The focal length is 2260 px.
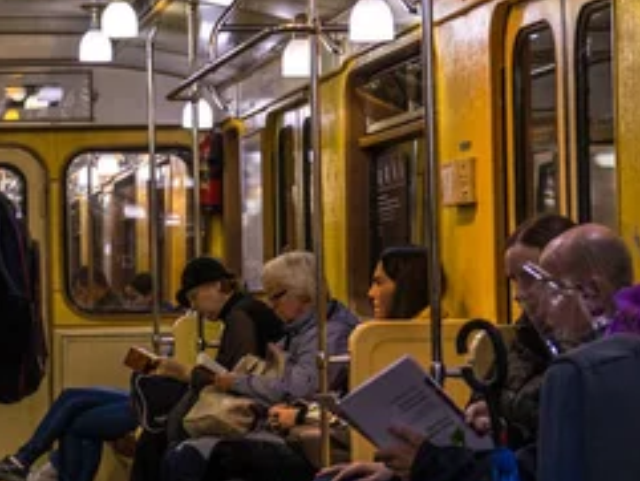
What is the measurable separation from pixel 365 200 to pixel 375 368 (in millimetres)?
3720

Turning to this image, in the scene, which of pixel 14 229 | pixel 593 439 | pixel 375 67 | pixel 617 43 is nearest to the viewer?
pixel 593 439

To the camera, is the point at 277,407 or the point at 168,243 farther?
the point at 168,243

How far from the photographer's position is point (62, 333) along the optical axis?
12587mm

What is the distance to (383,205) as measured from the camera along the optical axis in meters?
10.3

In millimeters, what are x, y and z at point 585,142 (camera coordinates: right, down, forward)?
(832, -310, 7152)

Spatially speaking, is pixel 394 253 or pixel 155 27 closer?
pixel 394 253

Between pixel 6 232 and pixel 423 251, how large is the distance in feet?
11.6

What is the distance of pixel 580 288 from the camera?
505cm

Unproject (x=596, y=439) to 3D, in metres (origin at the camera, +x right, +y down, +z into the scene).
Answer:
(0.49, 0.35, 4.08)

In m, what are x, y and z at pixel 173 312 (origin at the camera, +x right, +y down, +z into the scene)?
(-0.83, 0.41, 12.87)

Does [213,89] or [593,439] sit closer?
[593,439]

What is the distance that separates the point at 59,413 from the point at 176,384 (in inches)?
71.8

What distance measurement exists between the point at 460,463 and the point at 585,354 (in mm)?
1124

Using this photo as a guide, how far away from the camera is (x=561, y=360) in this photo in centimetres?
417

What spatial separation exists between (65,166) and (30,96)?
1.51ft

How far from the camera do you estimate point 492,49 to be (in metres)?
8.03

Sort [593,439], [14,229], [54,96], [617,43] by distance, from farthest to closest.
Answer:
[54,96] → [617,43] → [14,229] → [593,439]

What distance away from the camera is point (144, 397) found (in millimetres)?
9271

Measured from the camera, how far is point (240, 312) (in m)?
8.68

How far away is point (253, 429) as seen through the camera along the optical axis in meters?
7.80

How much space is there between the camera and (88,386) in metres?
12.1

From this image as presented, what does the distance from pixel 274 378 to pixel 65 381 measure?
15.3 feet
